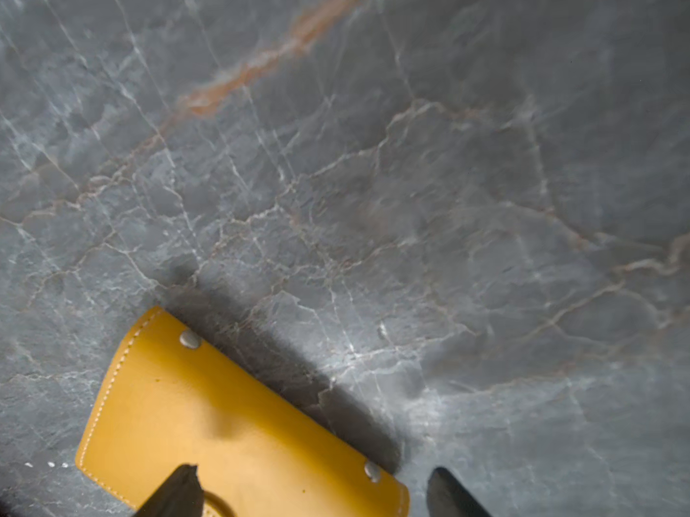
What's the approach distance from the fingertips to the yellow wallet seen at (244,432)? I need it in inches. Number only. 0.5
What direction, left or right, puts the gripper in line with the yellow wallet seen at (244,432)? left
